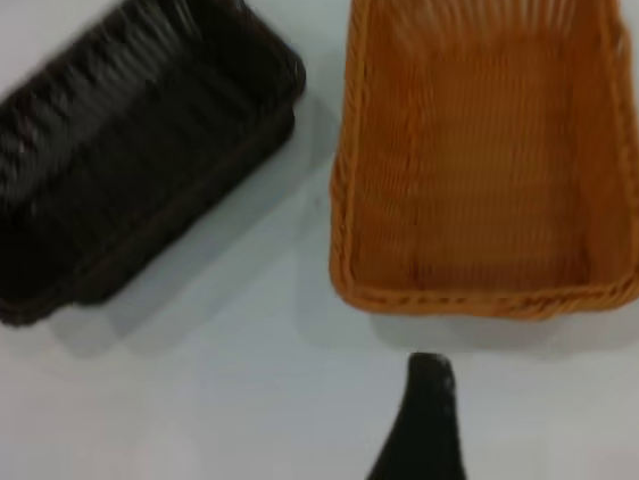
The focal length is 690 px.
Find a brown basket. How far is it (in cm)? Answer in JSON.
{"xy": [495, 127], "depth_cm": 53.8}
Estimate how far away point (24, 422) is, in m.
0.551
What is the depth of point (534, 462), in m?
0.437
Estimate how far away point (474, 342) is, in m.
0.477
